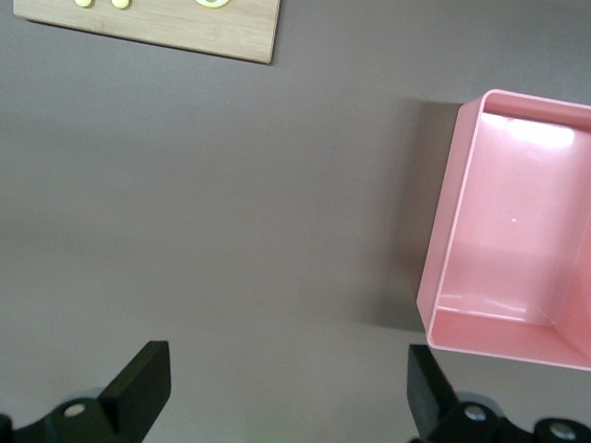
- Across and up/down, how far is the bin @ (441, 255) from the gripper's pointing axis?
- Right by 16.9 cm / down by 4.6 cm
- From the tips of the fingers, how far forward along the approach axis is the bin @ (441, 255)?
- About 34.5 cm
